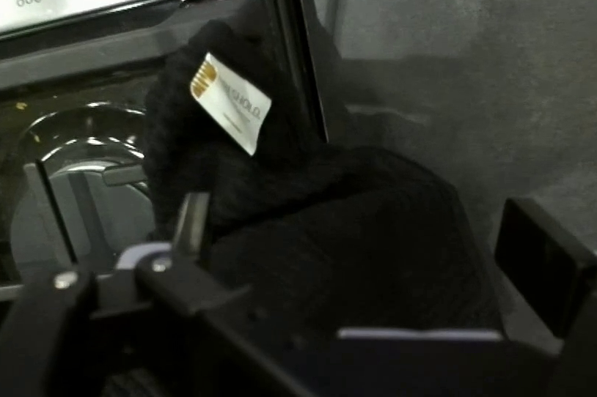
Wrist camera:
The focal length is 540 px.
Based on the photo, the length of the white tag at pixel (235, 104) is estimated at 4cm.
